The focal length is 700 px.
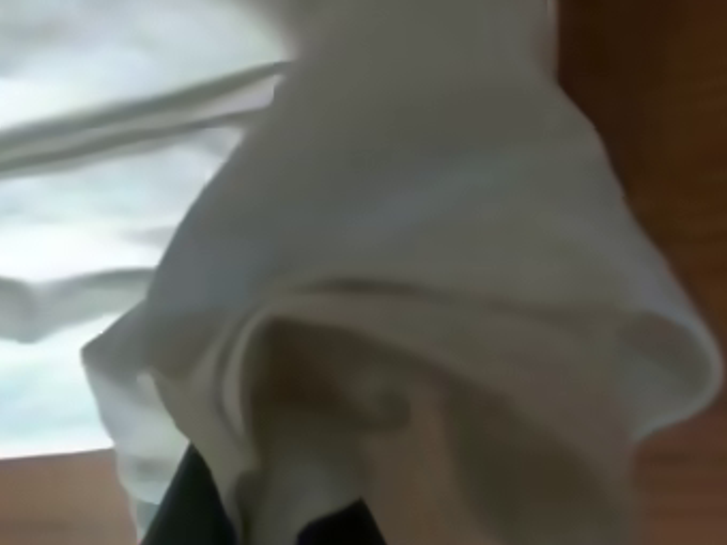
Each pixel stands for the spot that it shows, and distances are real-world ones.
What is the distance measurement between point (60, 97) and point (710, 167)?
7.97 inches

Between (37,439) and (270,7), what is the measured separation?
172mm

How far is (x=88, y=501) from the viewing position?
0.880 ft

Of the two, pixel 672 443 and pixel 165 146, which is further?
pixel 672 443

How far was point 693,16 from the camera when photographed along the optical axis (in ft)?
0.685

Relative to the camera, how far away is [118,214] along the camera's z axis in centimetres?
21.6

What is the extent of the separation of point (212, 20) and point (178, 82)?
2.1cm

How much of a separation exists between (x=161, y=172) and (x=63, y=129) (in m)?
0.033

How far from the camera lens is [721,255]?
0.803 feet

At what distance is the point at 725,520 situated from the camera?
0.979 ft

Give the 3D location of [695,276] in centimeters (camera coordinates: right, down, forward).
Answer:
(10.9, 0.1, 24.8)

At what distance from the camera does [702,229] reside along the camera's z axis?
24.0 cm

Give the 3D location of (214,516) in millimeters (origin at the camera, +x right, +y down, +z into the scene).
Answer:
(-15, 25, 71)

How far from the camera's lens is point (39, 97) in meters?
0.197

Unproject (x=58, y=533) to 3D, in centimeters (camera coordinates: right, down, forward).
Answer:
(-12.5, 10.7, 27.4)

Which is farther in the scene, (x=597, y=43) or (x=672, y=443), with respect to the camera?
(x=672, y=443)

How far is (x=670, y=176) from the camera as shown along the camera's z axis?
0.230m

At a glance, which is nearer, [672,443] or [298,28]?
[298,28]

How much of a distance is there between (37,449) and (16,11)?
0.154 metres

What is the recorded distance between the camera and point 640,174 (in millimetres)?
229
